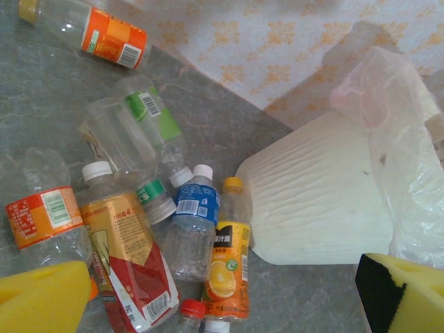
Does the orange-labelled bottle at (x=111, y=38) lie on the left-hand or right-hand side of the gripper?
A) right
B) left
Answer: B)
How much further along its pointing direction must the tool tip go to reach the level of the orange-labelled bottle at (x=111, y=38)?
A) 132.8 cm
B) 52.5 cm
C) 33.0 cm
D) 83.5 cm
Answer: C)
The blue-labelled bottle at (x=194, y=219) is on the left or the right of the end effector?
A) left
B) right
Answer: A)
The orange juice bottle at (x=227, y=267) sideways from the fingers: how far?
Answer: Right: 0.8 cm.
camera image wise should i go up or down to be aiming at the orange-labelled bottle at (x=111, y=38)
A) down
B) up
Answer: B)
